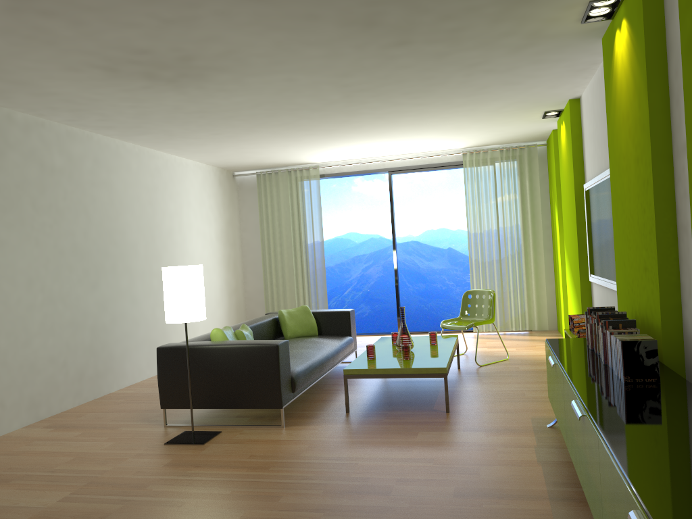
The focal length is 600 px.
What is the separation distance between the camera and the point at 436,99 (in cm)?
559

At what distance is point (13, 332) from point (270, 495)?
9.68ft

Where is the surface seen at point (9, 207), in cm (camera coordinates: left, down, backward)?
(277, -43, -493)

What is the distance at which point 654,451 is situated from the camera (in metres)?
1.87

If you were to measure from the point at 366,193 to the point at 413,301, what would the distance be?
2.96 m

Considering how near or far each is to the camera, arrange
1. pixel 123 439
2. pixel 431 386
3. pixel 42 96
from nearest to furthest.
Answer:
pixel 123 439, pixel 42 96, pixel 431 386

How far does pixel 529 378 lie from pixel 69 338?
4255mm

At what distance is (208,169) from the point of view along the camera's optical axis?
27.9 feet

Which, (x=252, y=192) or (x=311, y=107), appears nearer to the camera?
(x=311, y=107)

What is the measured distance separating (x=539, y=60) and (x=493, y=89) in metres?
0.79

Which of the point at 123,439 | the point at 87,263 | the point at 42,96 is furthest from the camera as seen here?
the point at 87,263

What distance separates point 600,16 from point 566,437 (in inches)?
102

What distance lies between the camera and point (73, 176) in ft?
18.7

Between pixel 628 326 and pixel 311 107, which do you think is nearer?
pixel 628 326

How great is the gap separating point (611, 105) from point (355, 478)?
291 cm

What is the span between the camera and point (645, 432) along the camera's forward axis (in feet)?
6.74

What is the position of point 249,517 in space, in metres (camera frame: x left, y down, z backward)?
(0.47, 1.26, -2.93)

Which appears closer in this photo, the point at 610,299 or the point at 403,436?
the point at 403,436

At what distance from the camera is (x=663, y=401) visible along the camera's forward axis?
7.92 ft

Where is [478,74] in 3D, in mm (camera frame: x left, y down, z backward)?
(-1076, -1498, -4857)

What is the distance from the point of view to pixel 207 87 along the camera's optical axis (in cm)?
473

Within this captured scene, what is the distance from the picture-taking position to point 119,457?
3.99m

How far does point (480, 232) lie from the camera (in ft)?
27.7
